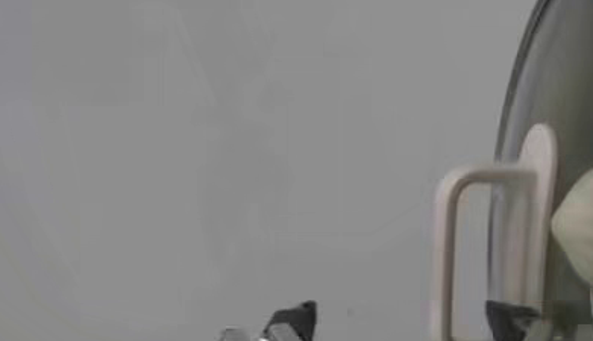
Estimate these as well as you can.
What's the depth of the spot at 389,17 in this frame?
50.6 centimeters
Roughly how far is the spot at 389,17 from the spot at 64,329 in the actual scene?
47.7 centimeters
Compute the depth of the spot at 100,47 in camera coordinates.
55.9 centimeters
How far off is the spot at 102,170 from whoever took this picture?
56.2 centimeters
Need depth of the spot at 137,279 from the camera.
55.6 centimeters
What's the camera's distance to the spot at 131,294?
55.7 centimeters
In three-dimensional space, how far apart are the spot at 137,279 and the spot at 131,294?
1.8 centimeters
What's the z-distance of the spot at 346,150 from the camera?
51.7 centimeters
